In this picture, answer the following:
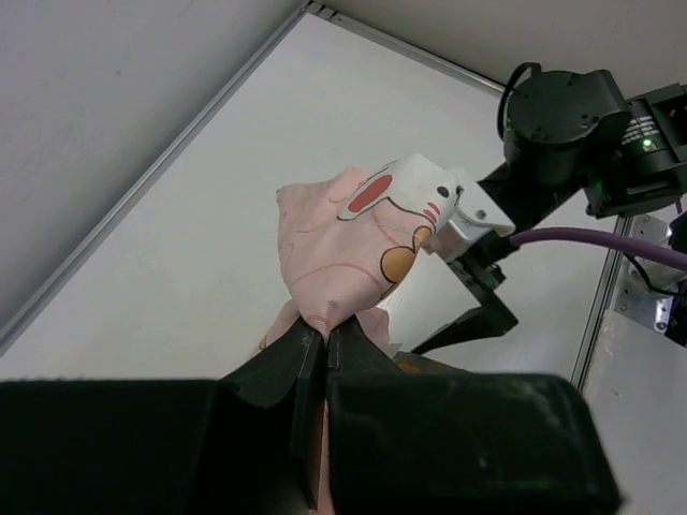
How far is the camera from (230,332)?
0.591 metres

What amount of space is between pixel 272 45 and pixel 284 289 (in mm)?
516

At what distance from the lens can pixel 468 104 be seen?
2.564ft

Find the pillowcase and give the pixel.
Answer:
(349,243)

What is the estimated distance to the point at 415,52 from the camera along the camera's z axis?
844 millimetres

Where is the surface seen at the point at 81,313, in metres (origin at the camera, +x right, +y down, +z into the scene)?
(-0.333, 0.078, 0.601)

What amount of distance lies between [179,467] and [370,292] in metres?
0.104

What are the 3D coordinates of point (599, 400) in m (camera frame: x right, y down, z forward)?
(0.387, 0.196, 0.559)

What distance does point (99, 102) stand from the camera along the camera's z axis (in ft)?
1.913

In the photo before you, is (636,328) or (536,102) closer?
(536,102)

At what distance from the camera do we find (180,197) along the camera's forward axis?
68.1 centimetres

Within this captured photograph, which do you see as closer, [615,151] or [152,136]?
[615,151]

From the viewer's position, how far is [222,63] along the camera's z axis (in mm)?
770

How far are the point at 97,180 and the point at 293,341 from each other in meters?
0.642

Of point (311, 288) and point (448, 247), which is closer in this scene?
point (311, 288)

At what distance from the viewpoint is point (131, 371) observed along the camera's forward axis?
0.567 metres

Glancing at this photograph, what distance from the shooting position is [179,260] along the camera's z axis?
0.635m

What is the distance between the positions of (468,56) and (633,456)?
0.739 metres
